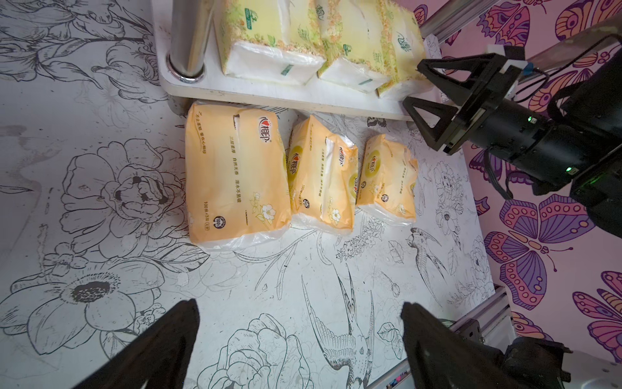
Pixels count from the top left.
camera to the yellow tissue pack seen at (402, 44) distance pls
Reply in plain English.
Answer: Roughly 12.4 in.
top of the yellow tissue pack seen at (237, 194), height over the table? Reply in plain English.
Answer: Its top is 1.7 in up.
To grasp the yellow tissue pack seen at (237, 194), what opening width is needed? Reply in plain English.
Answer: Looks like 3.8 in.
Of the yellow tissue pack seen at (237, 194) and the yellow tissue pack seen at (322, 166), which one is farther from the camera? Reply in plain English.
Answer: That's the yellow tissue pack seen at (322, 166).
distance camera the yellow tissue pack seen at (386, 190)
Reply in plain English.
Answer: 13.3 in from the camera.
